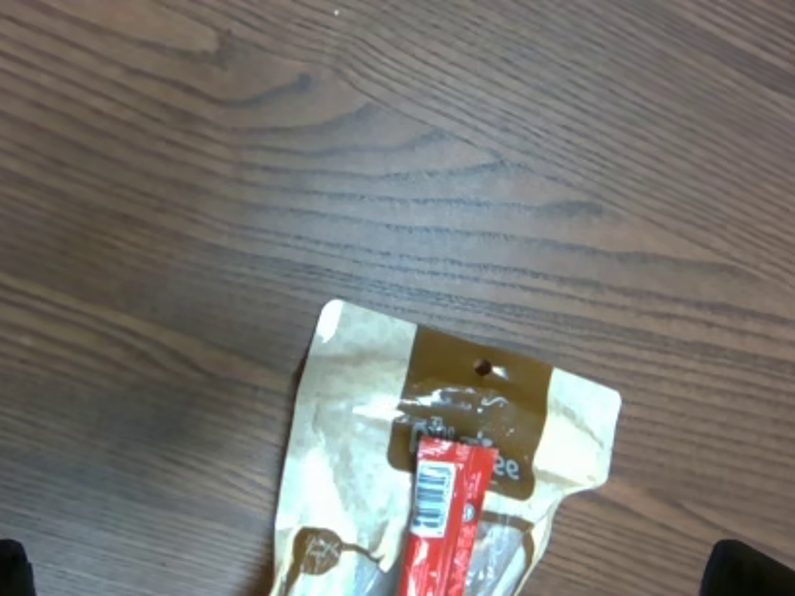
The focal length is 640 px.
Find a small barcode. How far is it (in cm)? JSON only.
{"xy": [433, 489], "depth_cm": 26.4}
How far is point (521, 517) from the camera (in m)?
0.285
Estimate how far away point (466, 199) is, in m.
0.283
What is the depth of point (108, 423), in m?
0.274
